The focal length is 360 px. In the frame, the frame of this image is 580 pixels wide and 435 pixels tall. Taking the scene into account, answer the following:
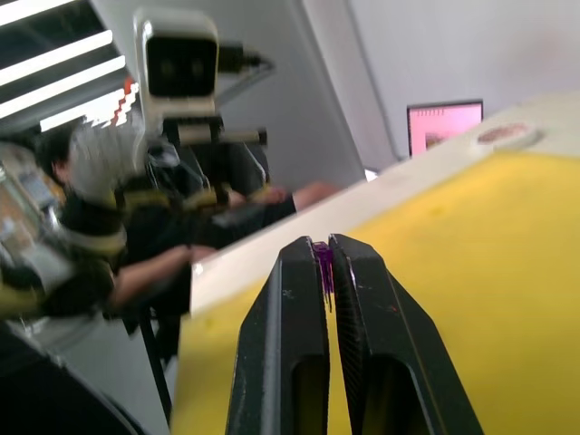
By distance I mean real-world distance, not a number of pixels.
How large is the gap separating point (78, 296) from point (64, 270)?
0.100 ft

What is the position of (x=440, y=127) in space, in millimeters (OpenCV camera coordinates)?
(439, -264, 1048)

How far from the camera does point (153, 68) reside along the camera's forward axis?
0.682ft

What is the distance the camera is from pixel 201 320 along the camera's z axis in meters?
0.45

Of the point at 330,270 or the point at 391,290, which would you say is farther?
the point at 330,270

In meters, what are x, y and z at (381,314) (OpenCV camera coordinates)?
(0.016, 0.018, 0.065)

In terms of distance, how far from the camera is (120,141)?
0.28 meters

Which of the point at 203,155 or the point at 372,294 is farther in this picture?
the point at 203,155

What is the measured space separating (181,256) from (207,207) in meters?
0.88

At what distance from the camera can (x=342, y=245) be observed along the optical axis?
3.52 inches

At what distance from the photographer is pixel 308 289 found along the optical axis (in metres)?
0.07

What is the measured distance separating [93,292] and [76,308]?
0.02 meters

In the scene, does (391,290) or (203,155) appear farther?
(203,155)

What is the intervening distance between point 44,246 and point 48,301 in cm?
5.1

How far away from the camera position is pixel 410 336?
62mm

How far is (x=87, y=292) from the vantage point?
347 mm

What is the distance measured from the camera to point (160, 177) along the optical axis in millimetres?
219
